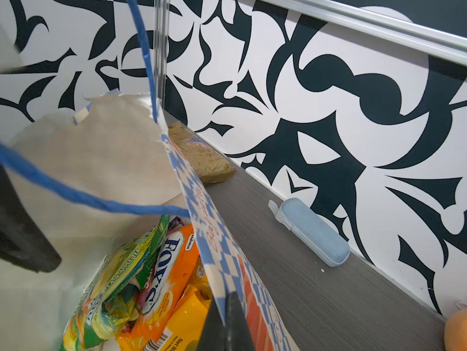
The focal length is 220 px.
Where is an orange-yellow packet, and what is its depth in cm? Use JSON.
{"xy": [178, 254], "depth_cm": 25.3}
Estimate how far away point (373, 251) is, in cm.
54.3
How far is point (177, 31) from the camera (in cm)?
73.3
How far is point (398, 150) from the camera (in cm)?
45.1
